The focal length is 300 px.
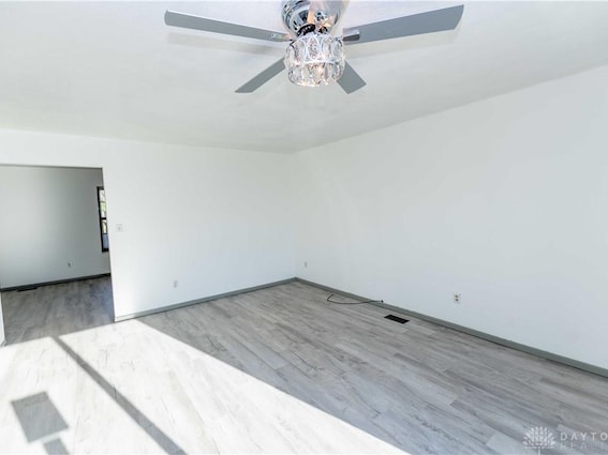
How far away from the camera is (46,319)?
402 centimetres

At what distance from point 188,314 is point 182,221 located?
4.48 feet

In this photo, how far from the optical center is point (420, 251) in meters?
3.67

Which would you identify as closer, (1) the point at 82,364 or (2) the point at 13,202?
(1) the point at 82,364

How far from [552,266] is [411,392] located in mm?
1703

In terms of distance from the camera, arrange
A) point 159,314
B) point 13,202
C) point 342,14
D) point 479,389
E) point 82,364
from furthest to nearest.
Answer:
point 13,202 → point 159,314 → point 82,364 → point 479,389 → point 342,14

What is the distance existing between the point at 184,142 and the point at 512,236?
4.18 meters

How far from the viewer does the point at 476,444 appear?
1.82 m

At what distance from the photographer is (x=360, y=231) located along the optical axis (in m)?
4.41

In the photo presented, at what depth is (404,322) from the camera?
3.63 metres

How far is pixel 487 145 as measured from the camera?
9.86 ft

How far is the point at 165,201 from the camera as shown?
4.30m

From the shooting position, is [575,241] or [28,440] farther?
[575,241]

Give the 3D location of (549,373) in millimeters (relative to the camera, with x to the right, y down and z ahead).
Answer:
(2054, 1222, 2535)

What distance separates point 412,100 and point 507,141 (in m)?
0.99

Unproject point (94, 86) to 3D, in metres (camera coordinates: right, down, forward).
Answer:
(-1.59, -1.07, 2.23)

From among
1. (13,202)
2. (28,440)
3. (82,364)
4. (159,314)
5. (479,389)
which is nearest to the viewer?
(28,440)

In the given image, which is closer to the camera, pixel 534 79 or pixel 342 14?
pixel 342 14

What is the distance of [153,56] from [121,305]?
335 cm

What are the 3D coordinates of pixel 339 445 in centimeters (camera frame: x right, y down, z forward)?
(21, 134, 184)

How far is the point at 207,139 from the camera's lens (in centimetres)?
414

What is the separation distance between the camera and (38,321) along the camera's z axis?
3930 mm

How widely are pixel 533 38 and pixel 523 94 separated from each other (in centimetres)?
104
